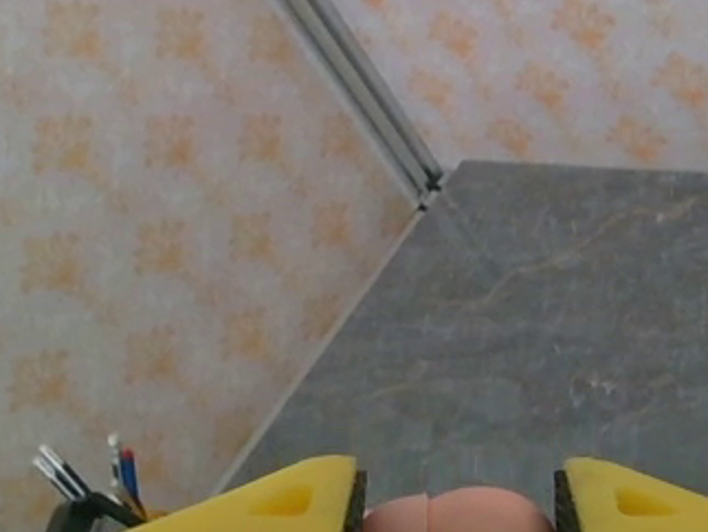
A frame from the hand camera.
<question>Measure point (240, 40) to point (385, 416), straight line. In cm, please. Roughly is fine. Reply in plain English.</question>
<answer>roughly 37 cm</answer>
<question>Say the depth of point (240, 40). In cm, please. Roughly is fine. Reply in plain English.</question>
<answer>Maybe 81 cm.</answer>
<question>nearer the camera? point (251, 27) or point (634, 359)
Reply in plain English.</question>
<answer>Point (634, 359), I think.</answer>
